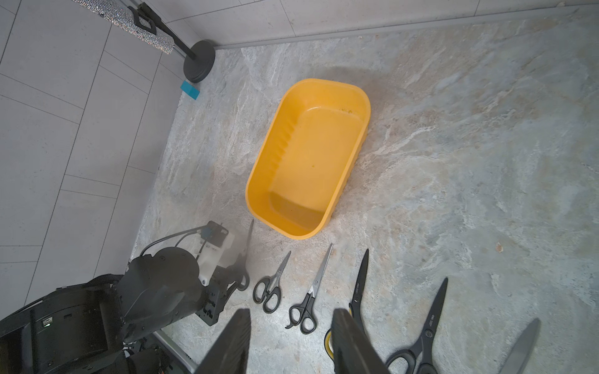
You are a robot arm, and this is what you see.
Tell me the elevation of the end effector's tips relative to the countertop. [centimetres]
Approximately 28.7 cm

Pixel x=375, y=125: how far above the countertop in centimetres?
Approximately 0.0 cm

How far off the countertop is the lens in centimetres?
Approximately 37.9 cm

